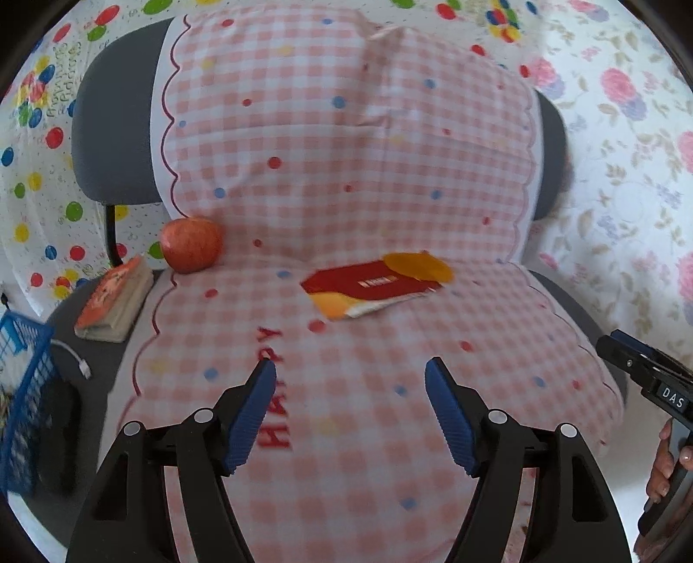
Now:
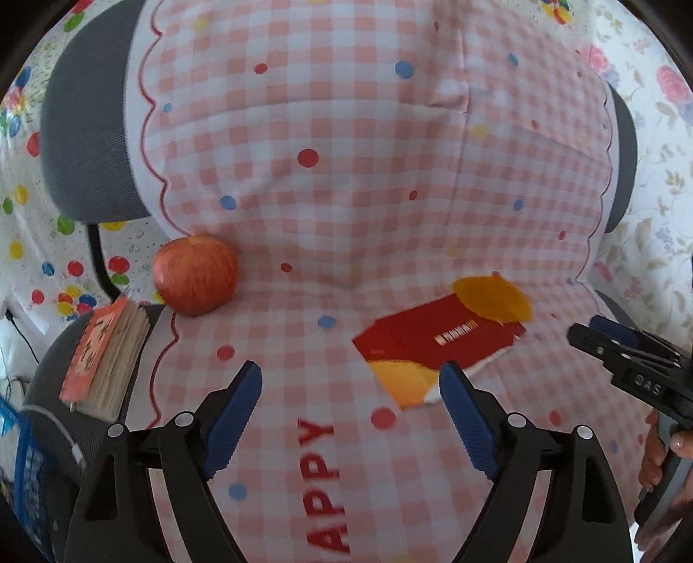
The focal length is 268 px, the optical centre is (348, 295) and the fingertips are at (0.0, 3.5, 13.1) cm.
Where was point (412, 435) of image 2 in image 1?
[336, 335]
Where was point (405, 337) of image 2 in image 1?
[337, 281]
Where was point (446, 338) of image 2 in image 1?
[368, 283]
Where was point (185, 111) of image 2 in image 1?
[194, 127]
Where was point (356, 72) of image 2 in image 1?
[306, 105]
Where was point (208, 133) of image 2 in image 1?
[210, 143]
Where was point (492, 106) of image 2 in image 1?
[407, 121]
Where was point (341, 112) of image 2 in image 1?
[296, 132]
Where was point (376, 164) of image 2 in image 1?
[319, 166]
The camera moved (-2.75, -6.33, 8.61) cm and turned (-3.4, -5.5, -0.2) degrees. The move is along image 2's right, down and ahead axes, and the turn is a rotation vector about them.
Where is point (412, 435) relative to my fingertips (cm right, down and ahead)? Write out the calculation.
Match in image 1: (336, 335)
Lens distortion: too large to triangulate
Depth by eye ≈ 14.4 cm
Right of the camera ≈ 3.9 cm
Down from the camera ≈ 8.6 cm
Offset = (right, down, depth) - fingertips = (3.9, 8.6, 14.4) - (0.0, 3.5, 13.1) = (3.9, 5.1, 1.3) cm
If I closed now, would that point be between the fingertips? no
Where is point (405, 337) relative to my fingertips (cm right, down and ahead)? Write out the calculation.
Match in image 1: (337, 281)
Lens distortion: small
Corrected for the turn = (337, 281) rotated by (3.4, 5.5, 0.2) degrees = (363, 265)
Shift in y = 265 - 337 = -72 px
Pixels from centre = 265 - 295 = -30 px
Depth = (focal length * move down - pixels from centre * move ahead) / shift = (268 * (-6.33) - (-30) * 8.61) / (-72) = (-1696.44 - (-258.3)) / (-72) = -1438.14 / (-72) = 20.0 cm
Right of the camera = (x - centre x) * depth / focal length = (405 - 348) * 20.0 / 268 = 4.3 cm
Down from the camera = (y - centre y) * depth / focal length = (337 - 295) * 20.0 / 268 = 3.1 cm
Offset = (right, down, depth) - fingertips = (4.3, 3.1, 20.0) - (0.0, 3.5, 13.1) = (4.3, -0.4, 6.9) cm
If I closed now, would that point be between the fingertips? no
